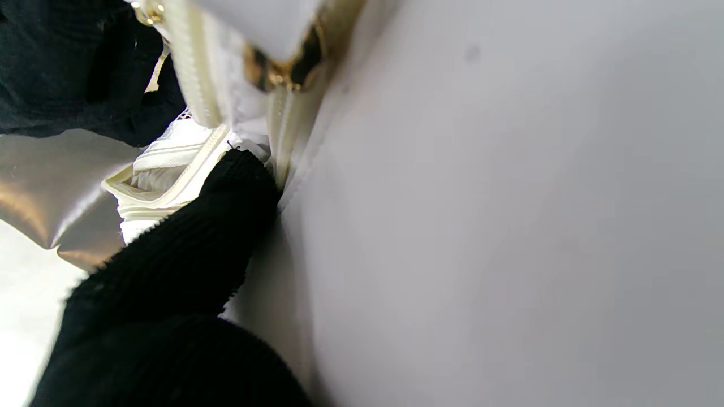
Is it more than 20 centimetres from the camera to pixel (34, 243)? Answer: yes
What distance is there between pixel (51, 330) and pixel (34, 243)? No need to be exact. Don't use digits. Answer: thirteen centimetres
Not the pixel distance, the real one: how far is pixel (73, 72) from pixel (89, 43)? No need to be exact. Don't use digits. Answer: one centimetre
